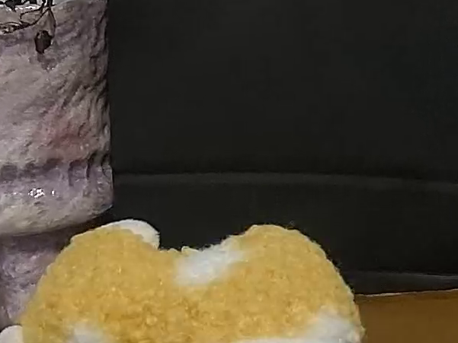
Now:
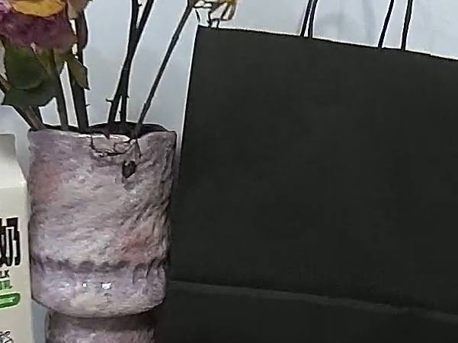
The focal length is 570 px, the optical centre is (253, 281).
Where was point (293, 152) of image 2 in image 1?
out of view
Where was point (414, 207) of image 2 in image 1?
[418, 46]
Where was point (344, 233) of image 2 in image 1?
[329, 87]
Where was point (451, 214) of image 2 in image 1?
out of view
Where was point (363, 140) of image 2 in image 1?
out of view
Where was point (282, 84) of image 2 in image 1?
out of view
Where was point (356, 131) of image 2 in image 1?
out of view
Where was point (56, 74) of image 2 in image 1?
out of view
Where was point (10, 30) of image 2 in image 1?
out of view
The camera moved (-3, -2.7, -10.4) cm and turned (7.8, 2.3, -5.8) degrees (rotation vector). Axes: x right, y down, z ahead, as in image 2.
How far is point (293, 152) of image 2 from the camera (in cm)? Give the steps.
Match in image 1: out of view, so can't triangulate
Depth ≈ 42.2 cm
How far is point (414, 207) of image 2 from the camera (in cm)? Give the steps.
Match in image 1: (418, 46)
Lens distortion: too large to triangulate
Depth ≈ 42.4 cm
